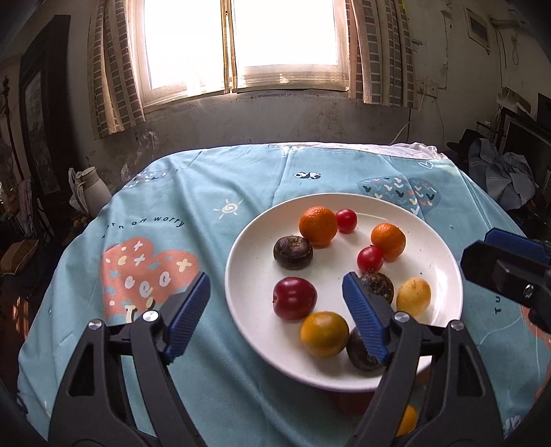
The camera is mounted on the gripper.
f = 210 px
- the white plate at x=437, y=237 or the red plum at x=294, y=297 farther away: The white plate.
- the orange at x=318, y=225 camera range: 23.8 centimeters.
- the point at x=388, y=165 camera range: 41.7 centimeters.
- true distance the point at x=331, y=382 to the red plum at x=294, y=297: 7.6 centimeters.
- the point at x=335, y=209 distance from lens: 28.9 centimeters.
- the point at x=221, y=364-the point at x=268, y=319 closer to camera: The point at x=221, y=364.
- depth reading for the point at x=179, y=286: 20.6 centimeters.
